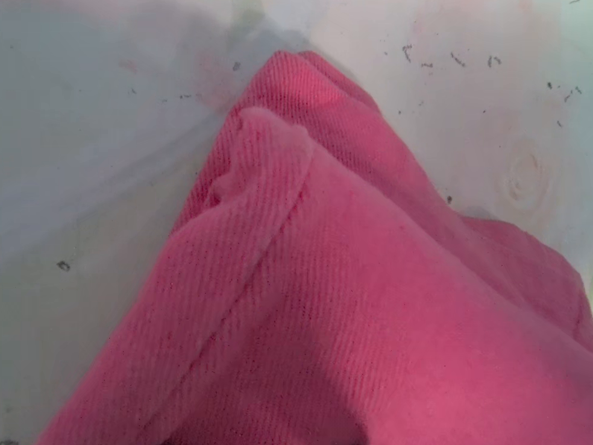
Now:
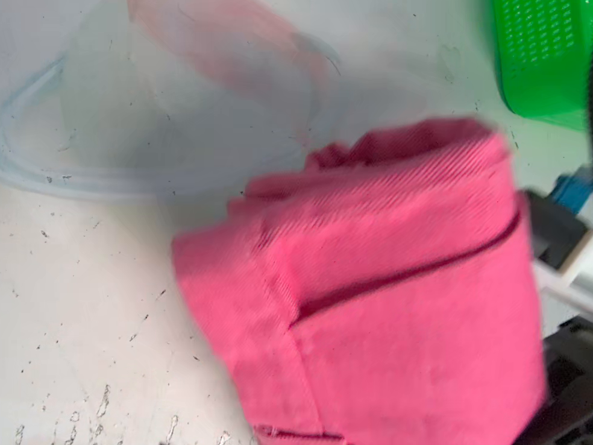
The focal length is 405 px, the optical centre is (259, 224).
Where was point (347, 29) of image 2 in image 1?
out of view
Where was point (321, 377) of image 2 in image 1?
out of view
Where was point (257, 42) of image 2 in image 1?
out of view
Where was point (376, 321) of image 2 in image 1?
out of view
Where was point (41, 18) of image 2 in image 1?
out of view
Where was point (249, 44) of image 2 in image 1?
out of view
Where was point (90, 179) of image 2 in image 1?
out of view
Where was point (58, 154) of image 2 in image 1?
out of view
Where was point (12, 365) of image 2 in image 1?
out of view
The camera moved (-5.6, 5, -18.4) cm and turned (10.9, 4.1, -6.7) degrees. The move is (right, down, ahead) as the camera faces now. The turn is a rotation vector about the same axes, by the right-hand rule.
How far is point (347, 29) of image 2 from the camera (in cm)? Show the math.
In image 1: out of view, so can't triangulate
Estimated depth ~ 36.4 cm
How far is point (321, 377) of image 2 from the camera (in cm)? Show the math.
In image 1: out of view, so can't triangulate
Estimated depth ~ 16.3 cm
